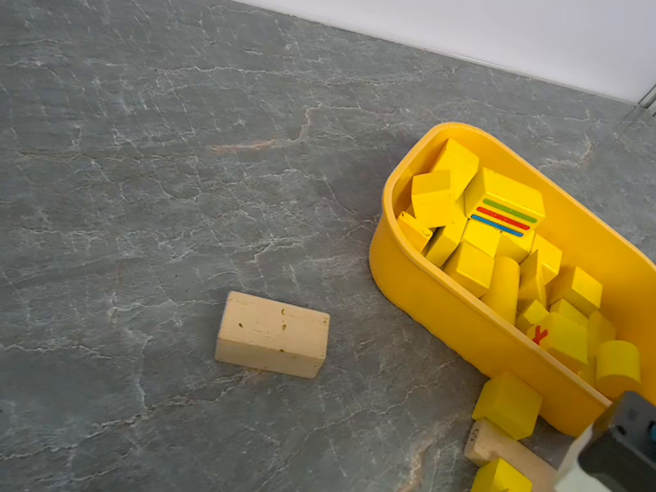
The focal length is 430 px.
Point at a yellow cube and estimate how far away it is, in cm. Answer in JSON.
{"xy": [470, 266], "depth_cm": 32.5}
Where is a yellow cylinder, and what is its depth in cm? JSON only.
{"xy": [508, 266], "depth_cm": 34.1}
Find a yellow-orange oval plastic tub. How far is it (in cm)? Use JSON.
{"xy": [640, 303], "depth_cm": 36.7}
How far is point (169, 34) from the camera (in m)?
0.368
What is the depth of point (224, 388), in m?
0.247
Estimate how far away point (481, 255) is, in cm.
33.5
